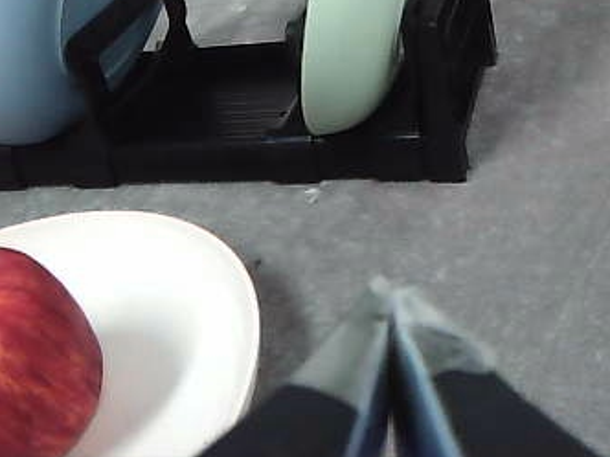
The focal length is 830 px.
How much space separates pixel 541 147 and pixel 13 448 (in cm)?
23.8

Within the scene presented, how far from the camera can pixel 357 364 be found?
10.3cm

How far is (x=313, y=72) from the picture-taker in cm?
30.5

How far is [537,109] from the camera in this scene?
0.389 meters

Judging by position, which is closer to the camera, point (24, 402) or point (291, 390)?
point (291, 390)

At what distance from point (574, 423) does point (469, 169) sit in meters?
0.142

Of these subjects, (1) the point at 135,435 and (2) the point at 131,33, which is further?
(2) the point at 131,33

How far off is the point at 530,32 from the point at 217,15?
0.774ft

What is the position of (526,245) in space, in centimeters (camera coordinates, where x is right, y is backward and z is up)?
(8.6, -31.7, -0.7)

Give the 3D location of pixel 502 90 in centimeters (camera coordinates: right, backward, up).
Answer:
(10.0, -40.9, 7.0)

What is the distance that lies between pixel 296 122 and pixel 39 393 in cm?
17.4

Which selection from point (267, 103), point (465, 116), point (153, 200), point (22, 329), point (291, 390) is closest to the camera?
point (291, 390)

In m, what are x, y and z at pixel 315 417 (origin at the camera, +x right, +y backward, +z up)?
(0.001, -0.091, -0.020)

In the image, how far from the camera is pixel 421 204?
35.4cm

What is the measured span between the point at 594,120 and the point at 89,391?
0.796 feet

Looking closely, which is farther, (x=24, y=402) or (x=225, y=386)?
(x=225, y=386)

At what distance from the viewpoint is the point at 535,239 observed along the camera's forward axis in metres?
0.319

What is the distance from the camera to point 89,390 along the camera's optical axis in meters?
0.280

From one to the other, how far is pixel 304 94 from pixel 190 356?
4.17 inches

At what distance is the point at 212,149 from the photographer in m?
0.400

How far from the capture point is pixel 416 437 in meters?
0.104

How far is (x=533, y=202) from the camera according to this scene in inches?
13.22

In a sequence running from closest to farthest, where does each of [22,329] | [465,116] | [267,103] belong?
[22,329]
[465,116]
[267,103]
